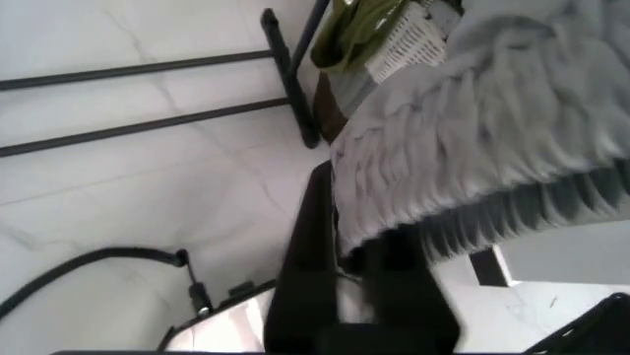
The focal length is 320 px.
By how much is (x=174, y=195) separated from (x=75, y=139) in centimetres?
23.7

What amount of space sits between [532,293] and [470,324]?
0.253 meters

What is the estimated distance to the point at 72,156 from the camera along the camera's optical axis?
671 mm

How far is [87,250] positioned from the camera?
2.090 ft

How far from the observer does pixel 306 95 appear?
2.854ft

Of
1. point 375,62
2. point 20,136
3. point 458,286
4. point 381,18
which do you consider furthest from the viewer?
point 458,286

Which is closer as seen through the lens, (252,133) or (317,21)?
(317,21)

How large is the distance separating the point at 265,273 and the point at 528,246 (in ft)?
2.059

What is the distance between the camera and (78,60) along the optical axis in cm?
72.3

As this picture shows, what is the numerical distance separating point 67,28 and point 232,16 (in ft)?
1.281

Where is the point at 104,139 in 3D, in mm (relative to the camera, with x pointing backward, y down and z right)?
(-696, -84, -461)

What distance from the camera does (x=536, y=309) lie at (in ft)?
3.134

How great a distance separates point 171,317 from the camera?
0.651 m

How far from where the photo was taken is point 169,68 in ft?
2.547

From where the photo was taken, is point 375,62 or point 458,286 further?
point 458,286

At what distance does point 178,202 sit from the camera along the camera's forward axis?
715 millimetres

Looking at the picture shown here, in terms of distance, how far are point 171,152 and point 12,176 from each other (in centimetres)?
29.9

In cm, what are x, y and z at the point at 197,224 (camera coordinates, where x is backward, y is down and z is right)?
(-71.4, 10.4, -26.2)

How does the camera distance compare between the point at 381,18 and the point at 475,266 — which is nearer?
the point at 381,18

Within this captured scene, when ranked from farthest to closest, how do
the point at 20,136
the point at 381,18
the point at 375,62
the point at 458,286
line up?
the point at 458,286
the point at 20,136
the point at 375,62
the point at 381,18

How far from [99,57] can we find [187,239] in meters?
0.473

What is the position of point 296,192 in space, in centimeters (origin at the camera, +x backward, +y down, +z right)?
(-80.6, 3.8, -4.4)

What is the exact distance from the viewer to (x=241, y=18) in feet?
2.904
